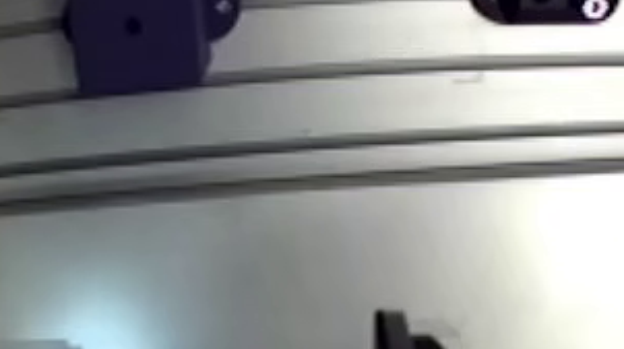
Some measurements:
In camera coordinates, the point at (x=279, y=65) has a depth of 20.7 inches.
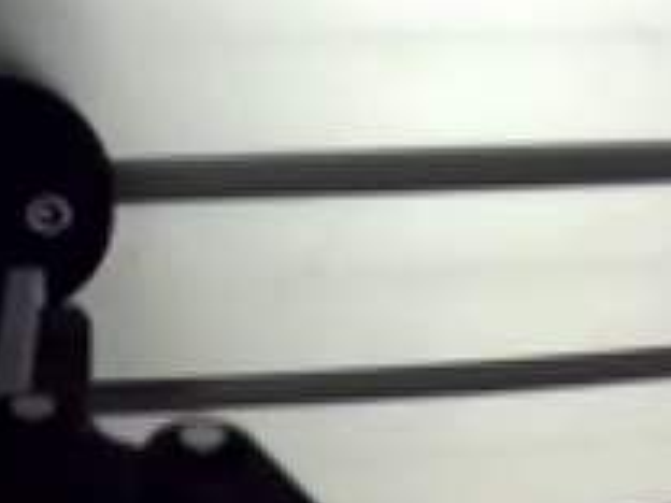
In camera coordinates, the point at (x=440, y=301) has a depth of 9.6 inches.
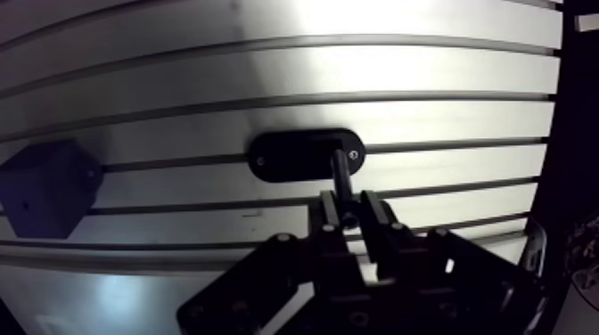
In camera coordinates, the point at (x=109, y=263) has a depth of 14.4 inches.
